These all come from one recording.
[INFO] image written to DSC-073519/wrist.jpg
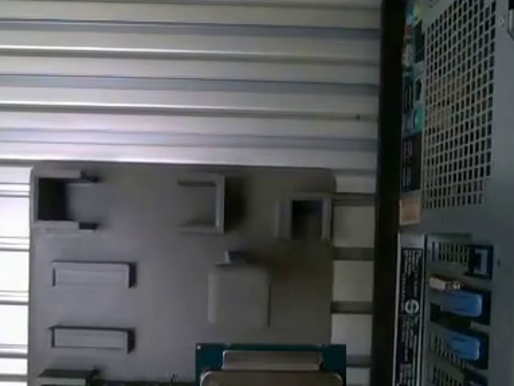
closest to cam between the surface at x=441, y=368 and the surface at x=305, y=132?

the surface at x=441, y=368

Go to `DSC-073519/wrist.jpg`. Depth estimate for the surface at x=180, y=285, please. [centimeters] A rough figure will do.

37 centimeters

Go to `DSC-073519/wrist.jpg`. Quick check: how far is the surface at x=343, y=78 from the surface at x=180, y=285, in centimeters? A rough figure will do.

19 centimeters

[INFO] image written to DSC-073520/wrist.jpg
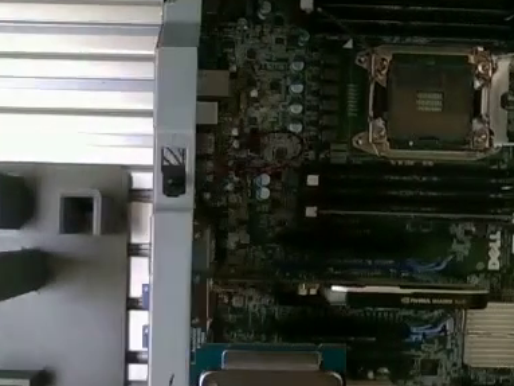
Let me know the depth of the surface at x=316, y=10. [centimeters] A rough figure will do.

37 centimeters

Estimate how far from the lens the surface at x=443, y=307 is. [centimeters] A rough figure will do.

30 centimeters

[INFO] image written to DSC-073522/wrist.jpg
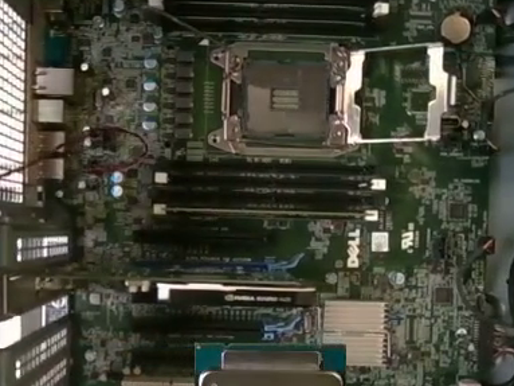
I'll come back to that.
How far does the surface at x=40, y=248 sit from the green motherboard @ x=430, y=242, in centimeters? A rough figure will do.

25 centimeters

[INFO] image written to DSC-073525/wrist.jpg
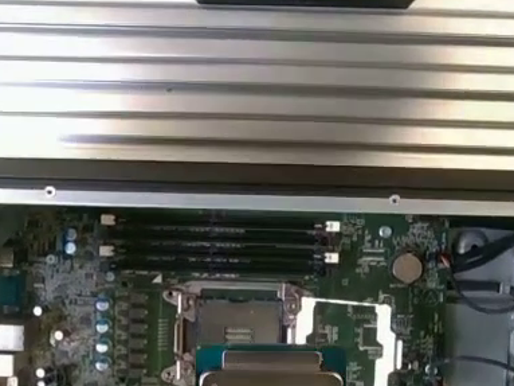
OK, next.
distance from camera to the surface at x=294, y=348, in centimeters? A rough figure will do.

16 centimeters

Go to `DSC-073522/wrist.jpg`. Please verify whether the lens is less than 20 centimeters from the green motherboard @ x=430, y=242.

no

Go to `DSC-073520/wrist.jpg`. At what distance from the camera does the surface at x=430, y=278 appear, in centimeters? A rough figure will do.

37 centimeters

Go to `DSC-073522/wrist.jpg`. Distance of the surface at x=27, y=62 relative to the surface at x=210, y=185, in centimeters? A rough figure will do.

14 centimeters

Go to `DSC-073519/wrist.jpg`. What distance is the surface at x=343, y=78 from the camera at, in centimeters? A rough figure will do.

40 centimeters

